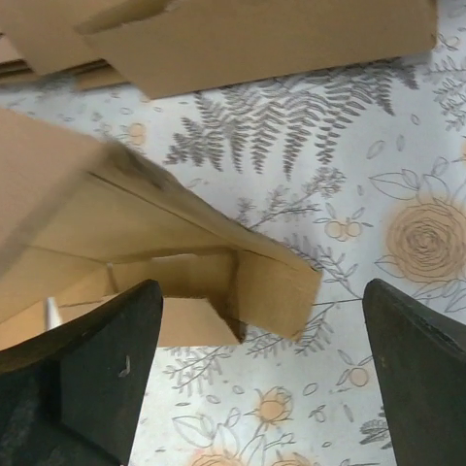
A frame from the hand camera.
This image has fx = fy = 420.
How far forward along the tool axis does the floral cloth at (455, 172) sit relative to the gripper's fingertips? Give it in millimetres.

approximately 83 millimeters

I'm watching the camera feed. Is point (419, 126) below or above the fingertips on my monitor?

above

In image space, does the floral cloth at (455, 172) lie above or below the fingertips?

above

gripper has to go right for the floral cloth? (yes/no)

yes

